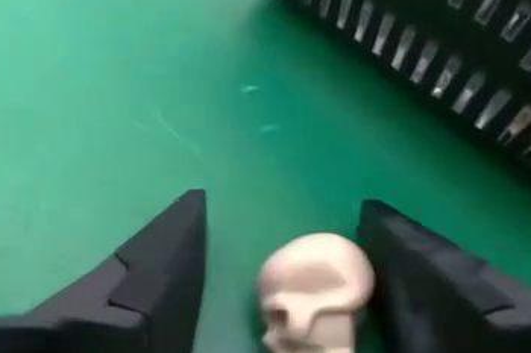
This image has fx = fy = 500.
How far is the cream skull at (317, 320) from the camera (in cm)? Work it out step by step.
True size ≈ 1.7 cm
Opposite edges: (263, 320), (355, 320)
Apparent size = 355 - 263 = 92 px
Depth = focal length × true size / apparent size = 500 × 1.7 / 92 = 9.2 cm
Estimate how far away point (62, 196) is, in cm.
10.8
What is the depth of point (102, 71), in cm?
13.1
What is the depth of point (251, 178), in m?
0.117
